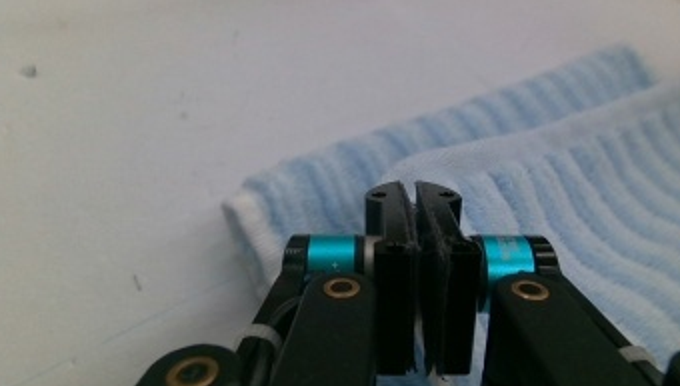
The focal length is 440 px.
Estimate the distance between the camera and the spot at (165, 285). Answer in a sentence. From the viewpoint of this photo, the spot at (165, 285) is 0.128 meters away.
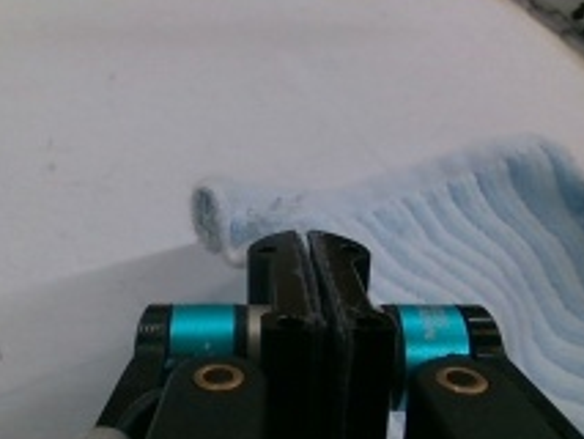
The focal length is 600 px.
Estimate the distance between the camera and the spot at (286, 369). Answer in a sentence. From the viewpoint of this photo, the spot at (286, 369) is 0.080 meters away.
